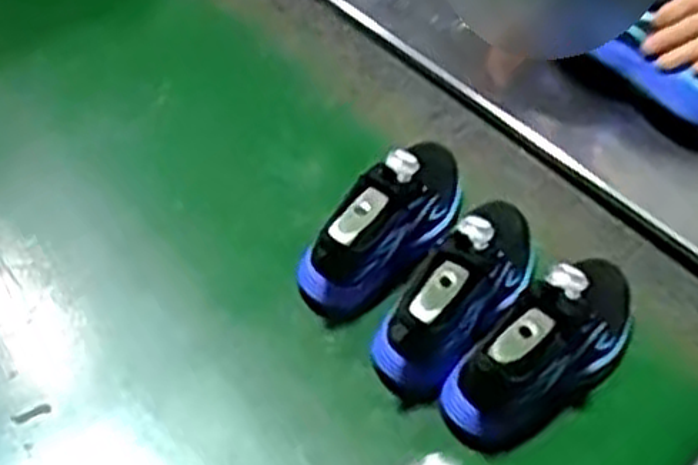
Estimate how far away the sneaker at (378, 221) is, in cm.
92.1
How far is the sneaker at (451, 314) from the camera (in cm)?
87.3
